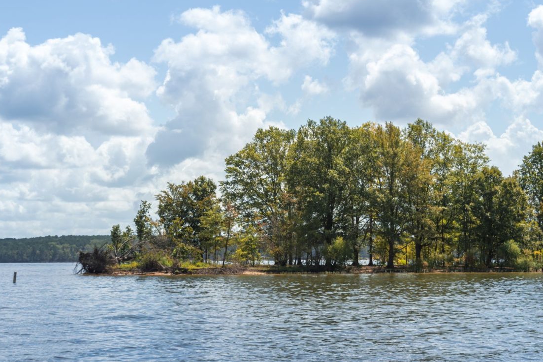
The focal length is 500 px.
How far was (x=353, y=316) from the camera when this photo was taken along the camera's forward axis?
33.7 meters

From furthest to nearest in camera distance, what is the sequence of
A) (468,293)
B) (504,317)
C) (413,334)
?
(468,293) → (504,317) → (413,334)

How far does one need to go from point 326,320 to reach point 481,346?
10.4m

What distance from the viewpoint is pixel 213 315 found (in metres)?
35.4

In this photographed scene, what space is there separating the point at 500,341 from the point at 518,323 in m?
6.44

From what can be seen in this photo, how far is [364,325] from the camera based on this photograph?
30.0 metres

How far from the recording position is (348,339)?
25836 millimetres

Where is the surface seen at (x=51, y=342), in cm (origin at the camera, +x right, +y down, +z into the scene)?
(-1160, 853, 2665)

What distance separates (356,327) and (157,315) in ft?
47.7

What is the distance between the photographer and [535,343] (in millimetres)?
24781

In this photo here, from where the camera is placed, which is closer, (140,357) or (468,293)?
(140,357)

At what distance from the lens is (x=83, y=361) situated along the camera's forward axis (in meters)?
22.2

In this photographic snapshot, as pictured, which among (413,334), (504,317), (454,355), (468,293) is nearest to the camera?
(454,355)

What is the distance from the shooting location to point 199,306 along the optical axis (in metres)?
40.5

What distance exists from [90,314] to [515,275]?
62.7 meters

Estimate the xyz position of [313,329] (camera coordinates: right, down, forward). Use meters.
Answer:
(2.46, 8.62, 29.10)

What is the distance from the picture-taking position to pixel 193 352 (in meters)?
23.6

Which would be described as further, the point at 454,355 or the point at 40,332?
the point at 40,332

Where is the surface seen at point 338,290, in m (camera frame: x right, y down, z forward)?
(6.88, 11.25, 51.17)

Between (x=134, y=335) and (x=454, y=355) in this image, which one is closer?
(x=454, y=355)

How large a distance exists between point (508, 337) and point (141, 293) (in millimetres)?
35822

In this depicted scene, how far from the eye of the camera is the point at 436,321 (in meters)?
31.4

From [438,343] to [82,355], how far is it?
17.1 m
